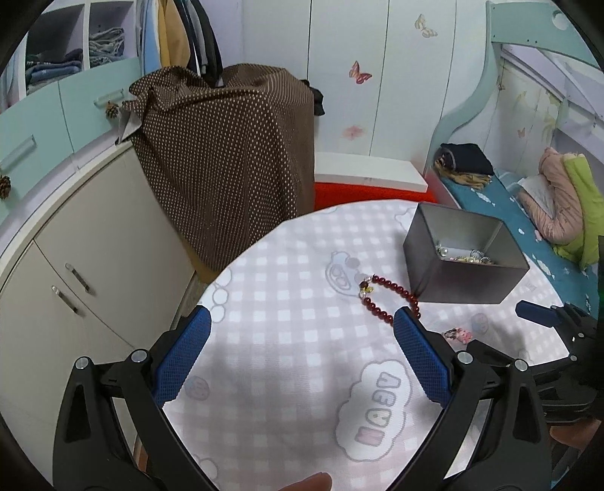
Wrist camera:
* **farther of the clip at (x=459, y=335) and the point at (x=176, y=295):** point at (x=176, y=295)
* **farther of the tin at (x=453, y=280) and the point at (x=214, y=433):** tin at (x=453, y=280)
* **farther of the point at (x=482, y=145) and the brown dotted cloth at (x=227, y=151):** point at (x=482, y=145)
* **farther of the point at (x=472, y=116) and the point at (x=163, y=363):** point at (x=472, y=116)
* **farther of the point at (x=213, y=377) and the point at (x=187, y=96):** point at (x=187, y=96)
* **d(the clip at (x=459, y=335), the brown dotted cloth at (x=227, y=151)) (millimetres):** 618
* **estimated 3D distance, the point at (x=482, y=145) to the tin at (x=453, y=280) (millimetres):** 1496
